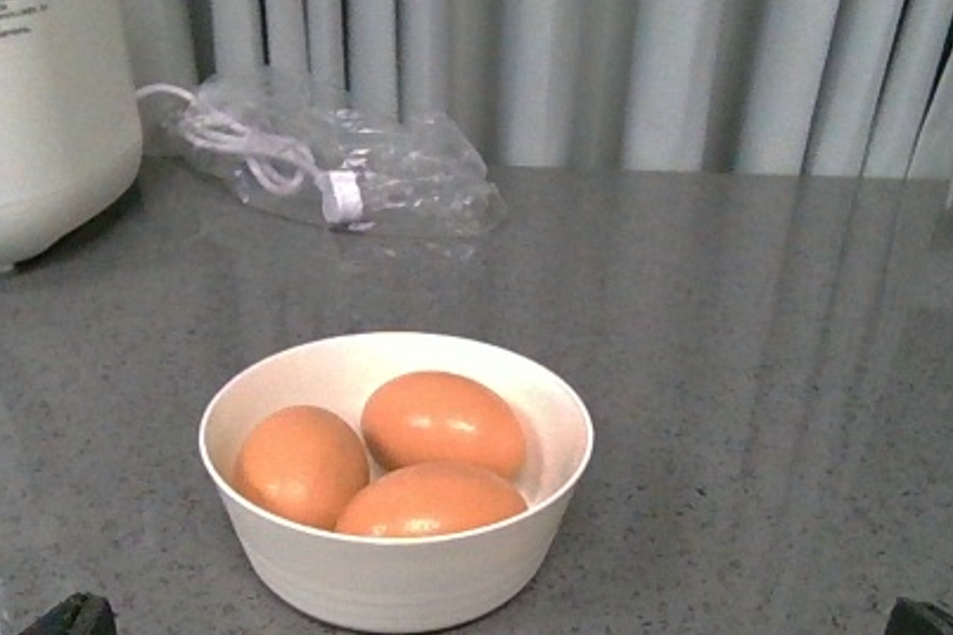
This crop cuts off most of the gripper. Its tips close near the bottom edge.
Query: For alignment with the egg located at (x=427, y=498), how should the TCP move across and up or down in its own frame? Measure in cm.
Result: You'd move 0.2 centimeters left and 8.1 centimeters down.
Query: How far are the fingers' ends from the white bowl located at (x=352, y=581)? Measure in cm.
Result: 15.6 centimeters in a straight line.
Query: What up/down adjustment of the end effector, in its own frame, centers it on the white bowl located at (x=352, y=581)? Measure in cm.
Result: Shift 9.6 centimeters down.
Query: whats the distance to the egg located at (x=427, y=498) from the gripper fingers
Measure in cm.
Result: roughly 16.0 centimeters
